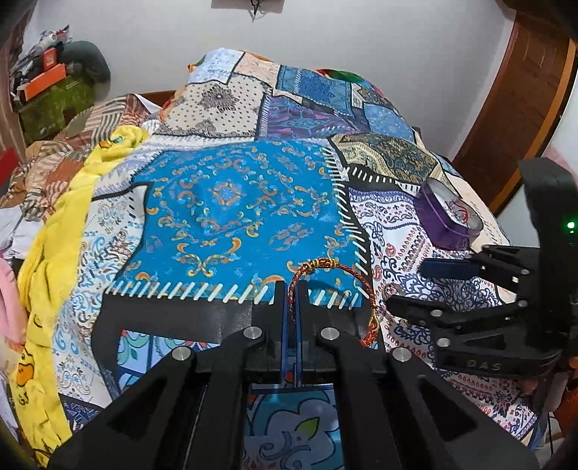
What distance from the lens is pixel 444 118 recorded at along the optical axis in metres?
1.544

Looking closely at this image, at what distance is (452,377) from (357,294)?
0.110m

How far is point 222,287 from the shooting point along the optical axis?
0.483ft

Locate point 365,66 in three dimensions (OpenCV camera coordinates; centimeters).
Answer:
(51.3, -114.1, 119.3)

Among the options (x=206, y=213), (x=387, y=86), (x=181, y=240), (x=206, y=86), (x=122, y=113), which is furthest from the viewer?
(x=387, y=86)

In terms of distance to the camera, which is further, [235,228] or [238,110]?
[238,110]

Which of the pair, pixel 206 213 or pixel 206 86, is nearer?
pixel 206 213

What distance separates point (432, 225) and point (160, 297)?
0.264m

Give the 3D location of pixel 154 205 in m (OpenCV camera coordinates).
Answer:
(-0.141, -0.030, 0.210)

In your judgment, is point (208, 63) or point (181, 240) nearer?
point (181, 240)

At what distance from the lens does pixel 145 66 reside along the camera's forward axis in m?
0.939

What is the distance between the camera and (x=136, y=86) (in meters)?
1.021

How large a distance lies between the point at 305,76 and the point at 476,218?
2.255ft

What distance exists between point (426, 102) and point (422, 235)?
1.909 m

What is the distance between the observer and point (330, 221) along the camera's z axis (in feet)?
0.731

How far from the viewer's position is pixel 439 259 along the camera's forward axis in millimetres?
179

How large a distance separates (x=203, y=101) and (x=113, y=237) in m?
0.404

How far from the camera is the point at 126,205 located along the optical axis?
0.723 feet

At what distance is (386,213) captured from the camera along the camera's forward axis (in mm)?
247

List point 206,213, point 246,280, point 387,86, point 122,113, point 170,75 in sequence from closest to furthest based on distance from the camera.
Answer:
point 246,280 → point 206,213 → point 122,113 → point 170,75 → point 387,86

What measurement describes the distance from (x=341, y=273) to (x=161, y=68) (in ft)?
5.187

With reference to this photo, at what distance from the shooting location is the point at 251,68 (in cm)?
54.8

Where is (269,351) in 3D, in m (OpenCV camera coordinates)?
(-0.007, 0.043, 0.076)
